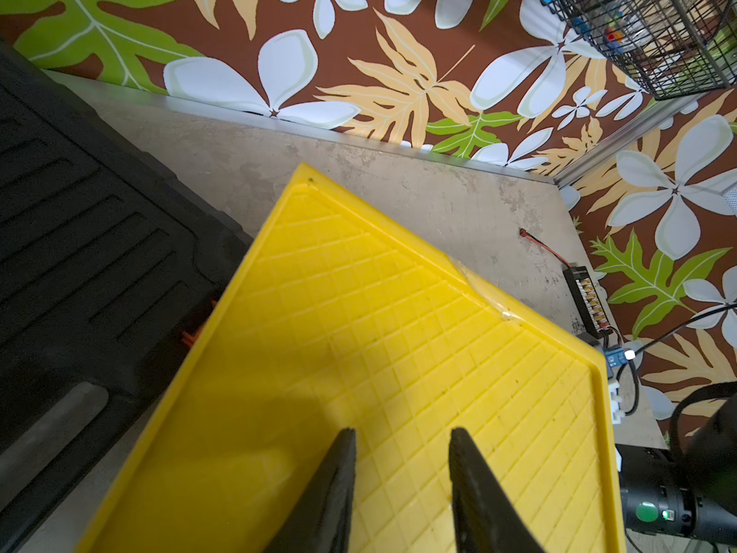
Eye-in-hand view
Say how far the tool tip is from the black tool case located at (103,256). (Unit: cm) Number only.
22.3

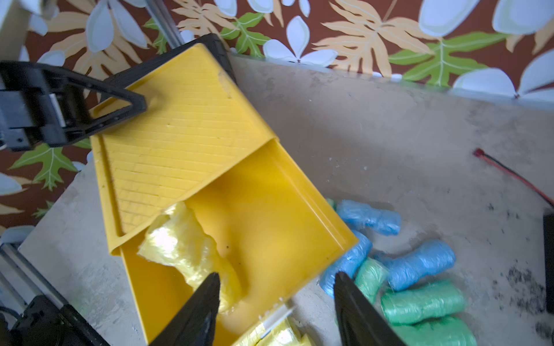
Say how far the tool tip is from the green roll located at (435,300). (Unit: cm) Number only.
30.7

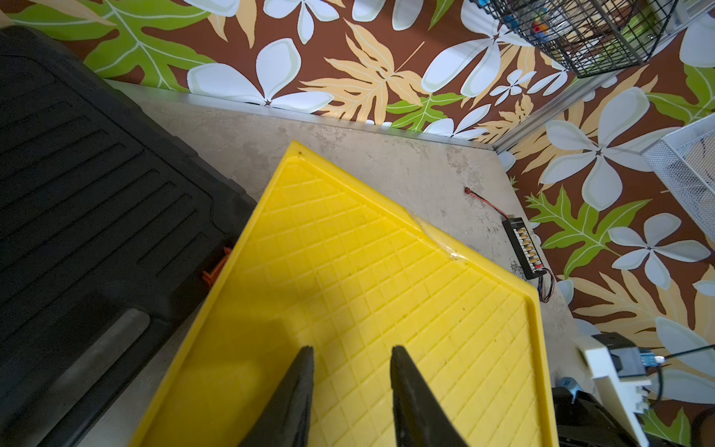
Say how far the tool tip is from the black tool case located at (120,215). (Unit: cm) Number only.
22.5

